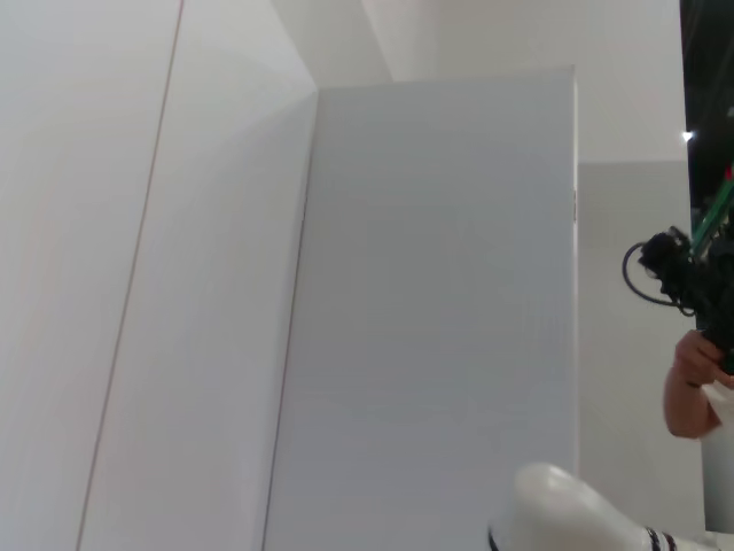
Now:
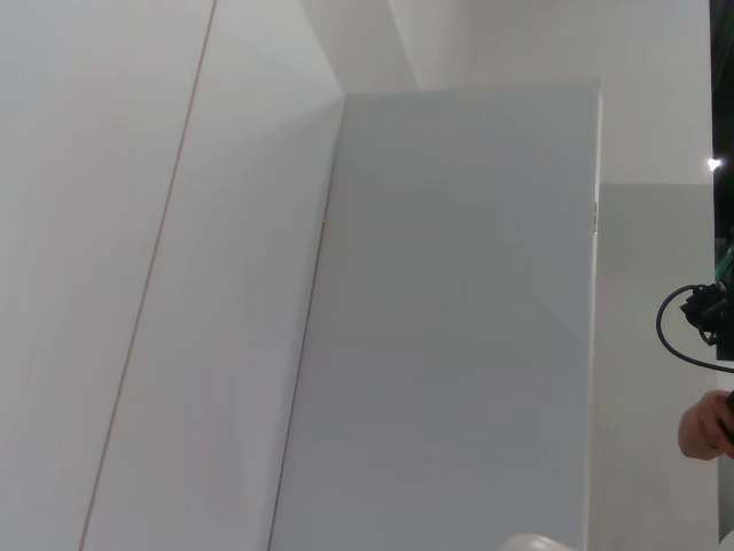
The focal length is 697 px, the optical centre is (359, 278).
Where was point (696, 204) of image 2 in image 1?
[672, 181]
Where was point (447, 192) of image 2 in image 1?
[427, 185]
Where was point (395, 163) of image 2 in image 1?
[373, 158]
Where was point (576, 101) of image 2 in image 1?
[551, 89]
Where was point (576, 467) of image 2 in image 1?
[566, 456]
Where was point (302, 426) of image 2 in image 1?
[292, 428]
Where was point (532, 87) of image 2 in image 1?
[507, 76]
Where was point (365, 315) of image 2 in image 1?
[350, 313]
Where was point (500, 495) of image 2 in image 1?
[492, 487]
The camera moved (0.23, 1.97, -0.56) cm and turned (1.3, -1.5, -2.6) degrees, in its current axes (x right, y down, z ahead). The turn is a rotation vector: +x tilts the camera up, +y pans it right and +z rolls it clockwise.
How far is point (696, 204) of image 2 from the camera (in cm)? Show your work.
Same point in image 1: (672, 181)
Lens distortion: small
With the camera's turn undone = (672, 181) rotated by (-1.3, 1.5, 2.6) degrees = (697, 211)
Disparity in y = 211 - 204 = 7 px, too small to triangulate
Estimated depth: about 188.9 cm
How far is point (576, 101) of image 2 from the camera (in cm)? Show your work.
Same point in image 1: (551, 89)
Lens distortion: small
With the camera's turn undone = (551, 89) rotated by (-1.3, 1.5, 2.6) degrees = (578, 114)
Disparity in y = 114 - 101 = 13 px
Pixels from centre = 114 - 278 = -164 px
Depth = (focal length * move down - pixels from centre * move ahead) / disparity = (697 * 1.97 - (-164) * (-0.56)) / 13 = (1373.09 - 91.84) / 13 = 1281.25 / 13 = 98.6 cm
